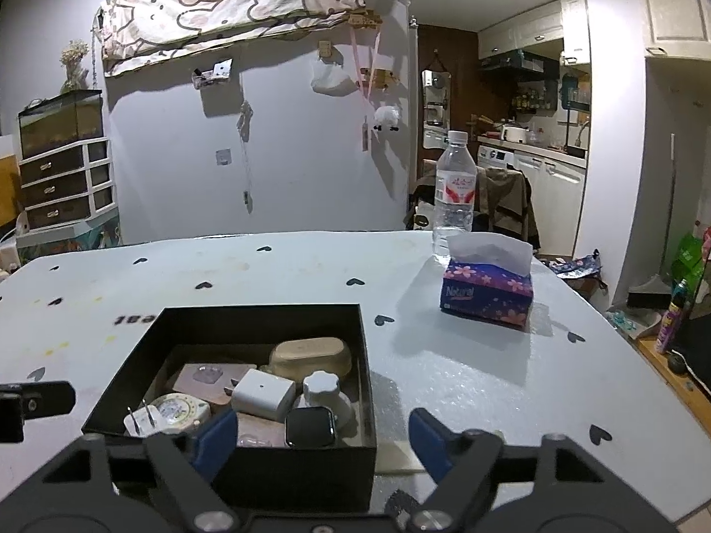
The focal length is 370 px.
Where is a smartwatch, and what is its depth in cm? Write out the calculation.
Location: (311, 427)
Edges: (285, 429), (335, 426)
Apparent size = sqrt((335 - 285)**2 + (429 - 426)**2) = 50 px
True size ~ 3.6 cm
Distance = focal length * true size / apparent size = 370 * 3.6 / 50 = 26.6 cm
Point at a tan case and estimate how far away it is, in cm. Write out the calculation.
Location: (311, 358)
Edges: (267, 365), (351, 355)
Apparent size = sqrt((351 - 267)**2 + (365 - 355)**2) = 85 px
True size ~ 7.5 cm
Distance = focal length * true size / apparent size = 370 * 7.5 / 85 = 32.6 cm
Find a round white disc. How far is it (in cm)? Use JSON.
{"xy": [175, 411], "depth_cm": 28.9}
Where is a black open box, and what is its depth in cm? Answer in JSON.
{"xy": [137, 355], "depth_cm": 28.9}
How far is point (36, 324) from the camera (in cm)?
46.3
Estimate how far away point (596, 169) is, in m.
1.377
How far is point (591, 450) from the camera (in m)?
0.246
